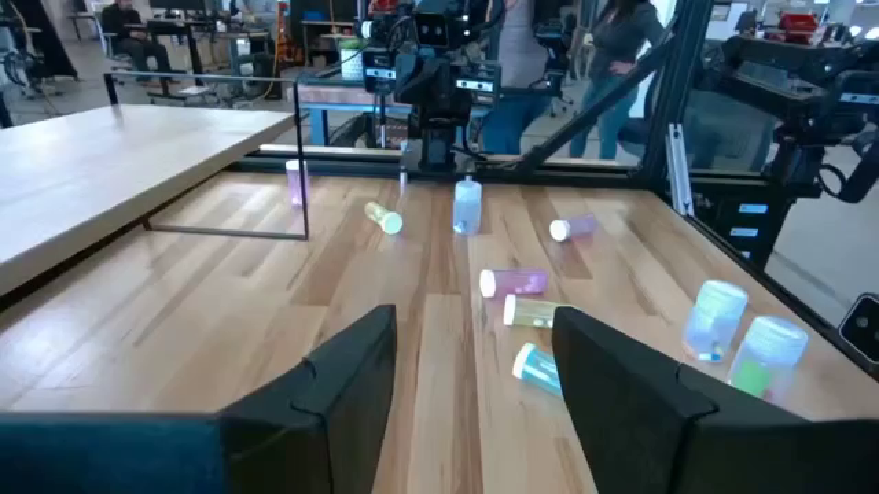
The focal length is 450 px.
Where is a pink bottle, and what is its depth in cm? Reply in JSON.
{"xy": [501, 281], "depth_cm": 42.3}
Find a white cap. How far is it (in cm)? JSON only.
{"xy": [559, 227], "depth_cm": 54.2}
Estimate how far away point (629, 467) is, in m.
0.07
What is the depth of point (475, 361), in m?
0.34
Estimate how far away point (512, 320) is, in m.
0.38
